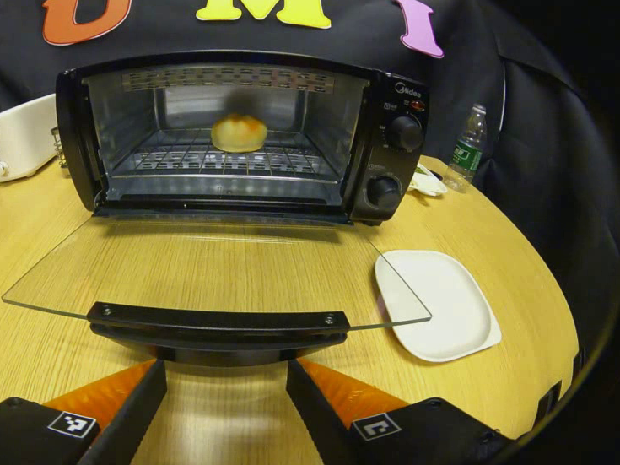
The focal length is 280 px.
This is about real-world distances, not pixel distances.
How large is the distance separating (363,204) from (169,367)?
22.5 cm

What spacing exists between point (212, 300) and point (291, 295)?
0.060m

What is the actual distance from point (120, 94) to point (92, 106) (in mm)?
63

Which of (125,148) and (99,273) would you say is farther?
(125,148)

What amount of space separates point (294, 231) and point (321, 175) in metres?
0.070

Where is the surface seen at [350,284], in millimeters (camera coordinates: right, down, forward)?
(36, 49, 224)

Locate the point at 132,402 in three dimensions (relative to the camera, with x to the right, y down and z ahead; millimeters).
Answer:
(-67, 81, 72)

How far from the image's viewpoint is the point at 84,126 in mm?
154

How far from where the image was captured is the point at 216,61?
0.155m

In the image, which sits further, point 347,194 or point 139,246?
point 347,194

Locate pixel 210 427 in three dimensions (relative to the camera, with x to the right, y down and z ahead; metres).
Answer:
(-0.047, 0.128, 0.109)

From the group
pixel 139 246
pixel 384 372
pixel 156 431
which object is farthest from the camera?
pixel 139 246

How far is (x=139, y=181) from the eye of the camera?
22.2 centimetres

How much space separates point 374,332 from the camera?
19.1 centimetres

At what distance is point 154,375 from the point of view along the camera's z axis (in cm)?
10.1

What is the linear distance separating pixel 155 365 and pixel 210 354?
39 millimetres

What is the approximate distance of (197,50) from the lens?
0.143m

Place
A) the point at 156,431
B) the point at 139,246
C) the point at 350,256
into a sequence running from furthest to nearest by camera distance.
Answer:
the point at 350,256 → the point at 139,246 → the point at 156,431

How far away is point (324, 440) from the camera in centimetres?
7.7

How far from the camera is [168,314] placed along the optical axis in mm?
102

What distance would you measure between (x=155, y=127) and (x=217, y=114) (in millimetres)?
96

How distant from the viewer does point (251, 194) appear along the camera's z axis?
256 mm
